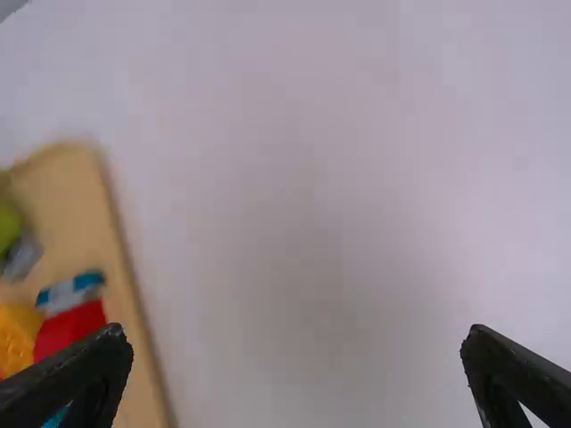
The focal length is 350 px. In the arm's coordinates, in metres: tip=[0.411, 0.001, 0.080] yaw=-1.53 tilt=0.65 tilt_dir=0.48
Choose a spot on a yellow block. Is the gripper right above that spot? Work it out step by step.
Yellow block: at (16, 339)
Where the gripper would land: (353, 299)
Error right in the picture ~ -0.210 m
Error up in the picture ~ -0.026 m
Picture right, in the arm's axes = (cos(yaw), sin(yaw)) = (cos(-1.53), sin(-1.53)) = (0.041, -0.999)
Picture up, in the arm's axes = (-sin(yaw), cos(yaw)) = (0.999, 0.041)
Move = error right * picture right + error up * picture up = -0.210 * (0.041, -0.999) + (-0.026) * (0.999, 0.041) = (-0.035, 0.209) m
New position = tip + move = (0.411, 0.001) + (-0.035, 0.209) = (0.376, 0.210) m
Length of the move = sqrt((-0.035)**2 + 0.209**2) = 0.212 m
Lined up (within 0.02 m)? 0.212 >= 0.02, so no
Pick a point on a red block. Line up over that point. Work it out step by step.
Red block: at (72, 329)
Where the gripper would land: (353, 299)
Error right in the picture ~ -0.165 m
Error up in the picture ~ -0.018 m
Picture right, in the arm's axes = (cos(yaw), sin(yaw)) = (cos(-1.53), sin(-1.53)) = (0.041, -0.999)
Picture up, in the arm's axes = (-sin(yaw), cos(yaw)) = (0.999, 0.041)
Move = error right * picture right + error up * picture up = -0.165 * (0.041, -0.999) + (-0.018) * (0.999, 0.041) = (-0.025, 0.164) m
New position = tip + move = (0.411, 0.001) + (-0.025, 0.164) = (0.386, 0.165) m
Length of the move = sqrt((-0.025)**2 + 0.164**2) = 0.166 m
Already lined up (within 0.02 m)? 0.166 >= 0.02, so no
